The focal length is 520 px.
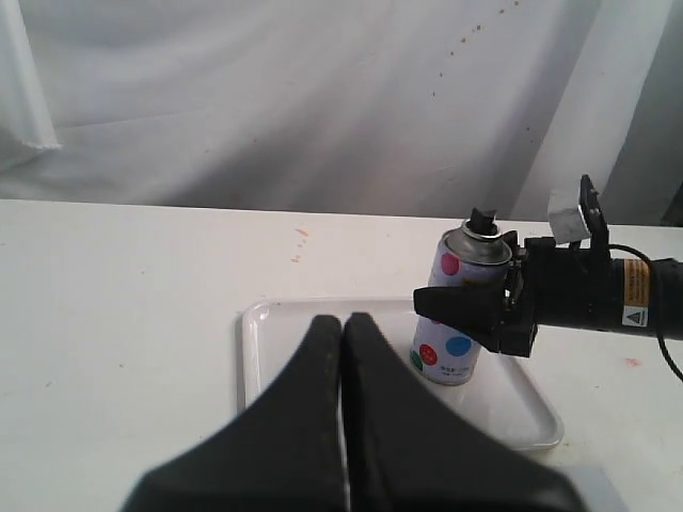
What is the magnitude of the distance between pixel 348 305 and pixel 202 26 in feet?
1.48

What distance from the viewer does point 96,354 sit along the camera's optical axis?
18.21 inches

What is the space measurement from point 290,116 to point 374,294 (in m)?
0.35

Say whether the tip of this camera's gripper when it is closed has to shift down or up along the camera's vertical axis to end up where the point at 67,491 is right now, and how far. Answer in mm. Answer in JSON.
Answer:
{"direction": "down", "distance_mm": 142}

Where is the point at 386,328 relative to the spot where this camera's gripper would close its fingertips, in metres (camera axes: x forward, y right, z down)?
(0.425, 0.048, 0.067)

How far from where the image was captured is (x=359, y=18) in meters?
0.76

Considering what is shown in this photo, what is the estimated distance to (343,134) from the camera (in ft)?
2.75

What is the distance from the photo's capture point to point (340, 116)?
2.706 feet

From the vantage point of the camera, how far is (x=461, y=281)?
0.43 meters

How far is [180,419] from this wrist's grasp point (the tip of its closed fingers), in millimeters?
342

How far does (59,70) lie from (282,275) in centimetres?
44.3

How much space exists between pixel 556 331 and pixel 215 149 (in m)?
0.55

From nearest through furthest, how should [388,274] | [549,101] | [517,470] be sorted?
[517,470] < [388,274] < [549,101]

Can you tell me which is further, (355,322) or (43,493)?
(43,493)

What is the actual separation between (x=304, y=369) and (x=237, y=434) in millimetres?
22

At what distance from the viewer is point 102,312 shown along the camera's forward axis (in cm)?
51.1

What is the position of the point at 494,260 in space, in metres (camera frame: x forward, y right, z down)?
(0.422, 0.125, 0.023)

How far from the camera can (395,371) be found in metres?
0.09

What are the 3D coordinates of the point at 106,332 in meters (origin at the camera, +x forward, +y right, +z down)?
(0.489, -0.215, 0.092)

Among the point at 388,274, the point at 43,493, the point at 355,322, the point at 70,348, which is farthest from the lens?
the point at 388,274

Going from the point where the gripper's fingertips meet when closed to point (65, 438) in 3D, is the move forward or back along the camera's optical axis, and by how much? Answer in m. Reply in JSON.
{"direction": "forward", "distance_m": 0.270}

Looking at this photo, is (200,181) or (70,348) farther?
(200,181)

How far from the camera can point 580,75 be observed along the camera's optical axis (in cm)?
84.7

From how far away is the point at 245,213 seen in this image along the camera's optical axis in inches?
28.37

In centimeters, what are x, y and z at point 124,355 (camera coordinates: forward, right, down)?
(46.6, -18.9, 10.9)

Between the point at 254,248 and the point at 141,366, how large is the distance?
0.733ft

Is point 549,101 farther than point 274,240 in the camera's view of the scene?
Yes
